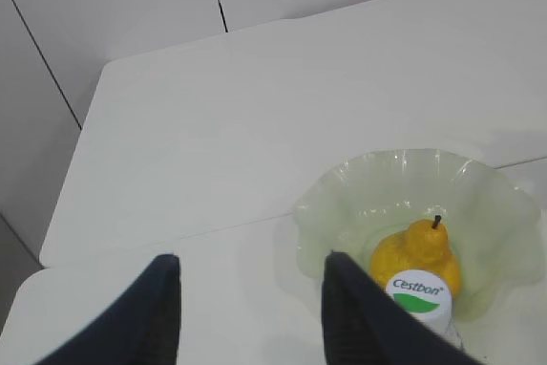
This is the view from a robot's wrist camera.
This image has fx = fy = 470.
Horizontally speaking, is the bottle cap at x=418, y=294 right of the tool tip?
Yep.
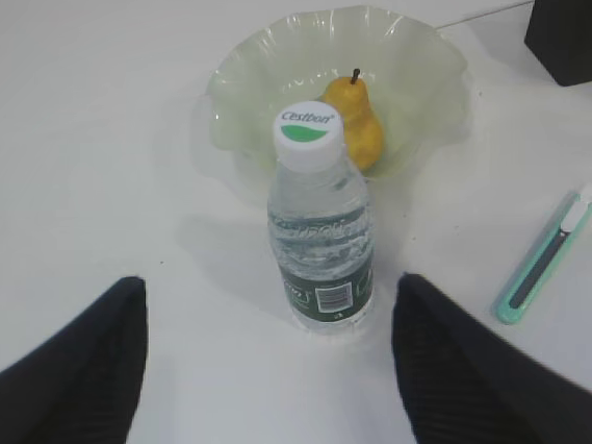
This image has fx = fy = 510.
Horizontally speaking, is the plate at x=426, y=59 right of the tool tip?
Yep.
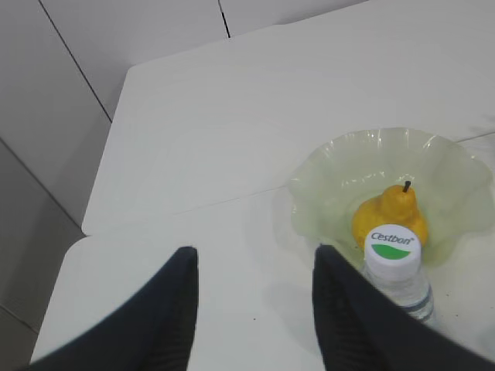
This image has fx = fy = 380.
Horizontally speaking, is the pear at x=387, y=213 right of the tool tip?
Yep.
